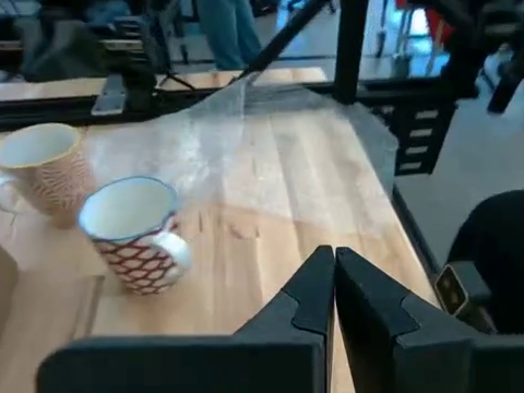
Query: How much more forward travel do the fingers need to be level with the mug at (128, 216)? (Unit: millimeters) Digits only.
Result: 230
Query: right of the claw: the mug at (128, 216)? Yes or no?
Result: no
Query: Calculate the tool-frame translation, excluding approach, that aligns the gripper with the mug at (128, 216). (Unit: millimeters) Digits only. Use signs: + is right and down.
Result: (-188, 82)
